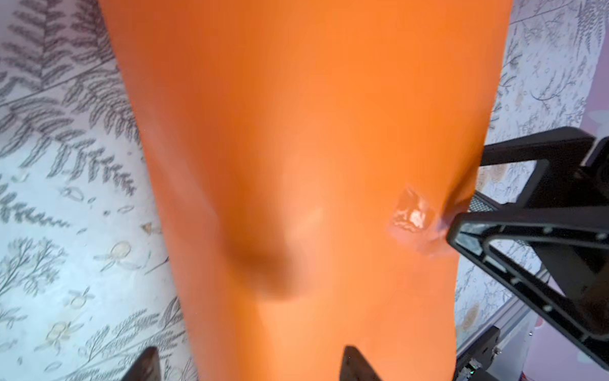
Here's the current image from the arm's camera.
1. What's the depth to point 299,362?
Options: 0.23 metres | 0.14 metres | 0.09 metres
0.14 metres
2. What's the depth to point 79,334?
Options: 0.15 metres | 0.30 metres
0.15 metres
3. What's the depth to point 49,119?
Options: 0.06 metres | 0.11 metres
0.11 metres
4. What's the depth to point 554,50?
Options: 0.24 metres | 0.14 metres | 0.71 metres | 0.41 metres
0.41 metres
5. What's the depth to point 38,249?
Options: 0.27 metres | 0.13 metres
0.13 metres
